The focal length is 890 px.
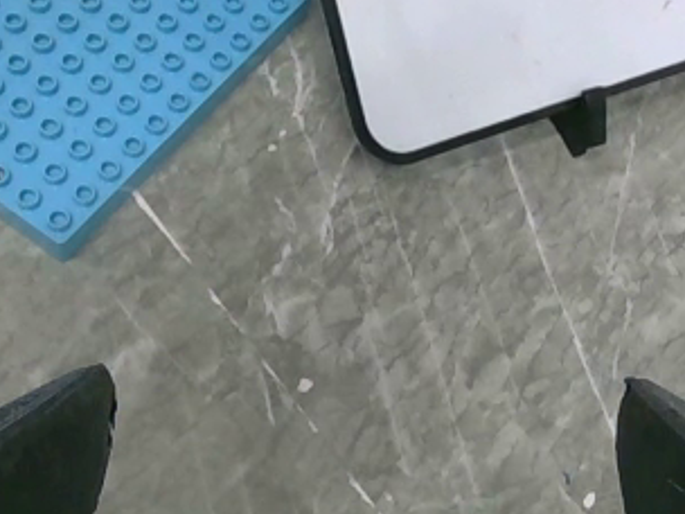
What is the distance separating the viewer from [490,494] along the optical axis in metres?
0.39

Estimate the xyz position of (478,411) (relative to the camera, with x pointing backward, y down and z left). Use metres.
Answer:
(-0.405, 0.072, -0.064)

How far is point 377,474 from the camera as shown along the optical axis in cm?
38.3

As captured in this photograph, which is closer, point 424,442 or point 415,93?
point 424,442

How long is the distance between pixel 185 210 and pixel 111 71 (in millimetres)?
72

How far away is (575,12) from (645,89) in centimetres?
8.9

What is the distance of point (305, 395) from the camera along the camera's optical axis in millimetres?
390

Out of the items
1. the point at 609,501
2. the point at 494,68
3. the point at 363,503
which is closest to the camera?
the point at 363,503

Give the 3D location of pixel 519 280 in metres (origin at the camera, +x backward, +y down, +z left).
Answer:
(-0.440, 0.012, -0.089)

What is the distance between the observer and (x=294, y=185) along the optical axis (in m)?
0.43

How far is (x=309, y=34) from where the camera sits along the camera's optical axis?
0.47 meters

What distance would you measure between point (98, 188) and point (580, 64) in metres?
0.25

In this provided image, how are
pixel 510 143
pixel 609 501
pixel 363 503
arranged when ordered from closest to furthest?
pixel 363 503 → pixel 609 501 → pixel 510 143

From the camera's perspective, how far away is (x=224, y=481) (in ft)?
1.21

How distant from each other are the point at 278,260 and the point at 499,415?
0.13 metres

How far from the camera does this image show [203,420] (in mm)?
376

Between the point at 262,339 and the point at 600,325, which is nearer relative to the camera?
the point at 262,339

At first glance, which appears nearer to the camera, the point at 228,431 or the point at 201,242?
the point at 228,431

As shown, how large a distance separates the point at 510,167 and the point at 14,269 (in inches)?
9.80

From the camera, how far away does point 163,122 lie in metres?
0.41

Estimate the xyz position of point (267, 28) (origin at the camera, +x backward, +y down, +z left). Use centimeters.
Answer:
(-44.2, -11.3, 3.7)

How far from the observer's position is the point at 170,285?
398 mm

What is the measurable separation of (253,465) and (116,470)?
0.06 metres
